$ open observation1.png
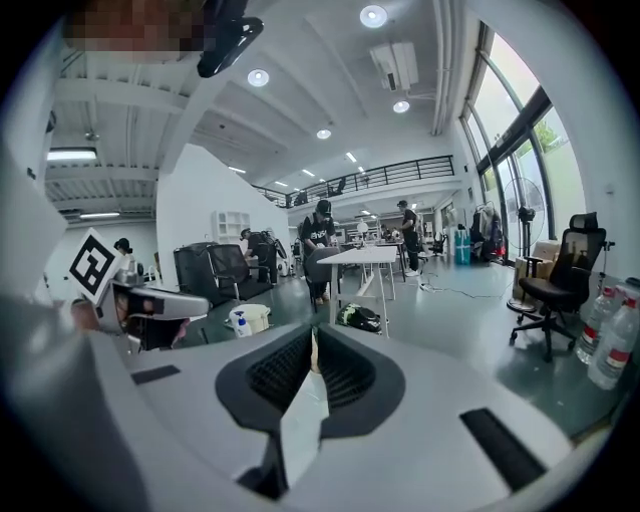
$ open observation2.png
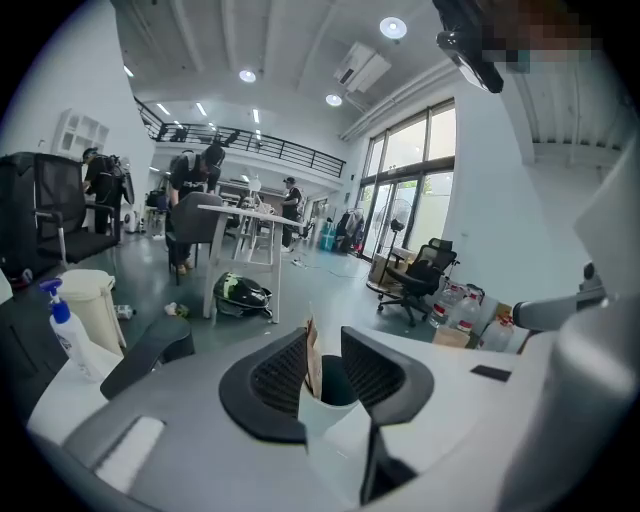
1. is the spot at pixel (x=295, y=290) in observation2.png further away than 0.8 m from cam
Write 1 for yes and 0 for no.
1
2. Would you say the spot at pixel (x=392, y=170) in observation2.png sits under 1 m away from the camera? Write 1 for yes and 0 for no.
0
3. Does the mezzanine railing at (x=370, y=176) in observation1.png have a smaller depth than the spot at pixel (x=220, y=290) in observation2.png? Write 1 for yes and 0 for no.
0
